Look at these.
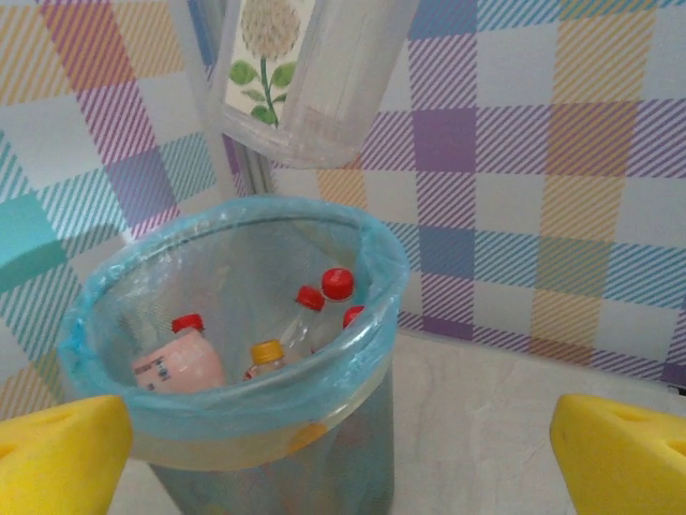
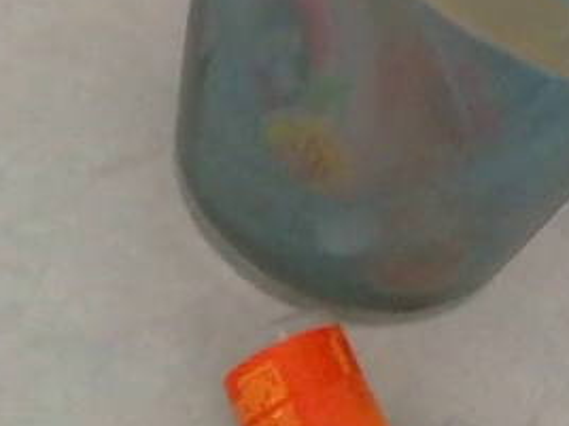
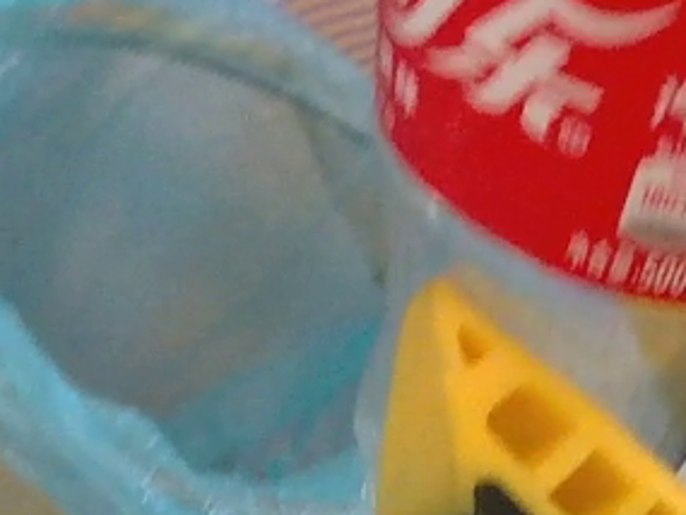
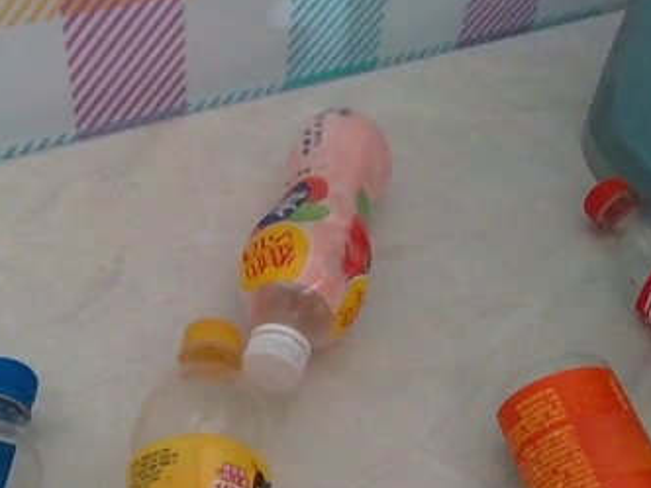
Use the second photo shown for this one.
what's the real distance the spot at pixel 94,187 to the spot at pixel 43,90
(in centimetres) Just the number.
7.2

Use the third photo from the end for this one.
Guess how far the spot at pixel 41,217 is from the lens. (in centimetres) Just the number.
44.0

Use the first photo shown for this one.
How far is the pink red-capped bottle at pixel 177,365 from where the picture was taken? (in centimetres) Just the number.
32.8

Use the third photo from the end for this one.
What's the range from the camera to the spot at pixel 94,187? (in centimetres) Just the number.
45.6

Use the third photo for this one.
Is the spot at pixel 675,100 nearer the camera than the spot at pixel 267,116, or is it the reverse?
spot at pixel 675,100

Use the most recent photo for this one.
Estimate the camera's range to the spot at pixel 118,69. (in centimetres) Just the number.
55.2

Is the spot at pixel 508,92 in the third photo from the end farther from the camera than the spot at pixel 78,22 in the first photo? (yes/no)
no

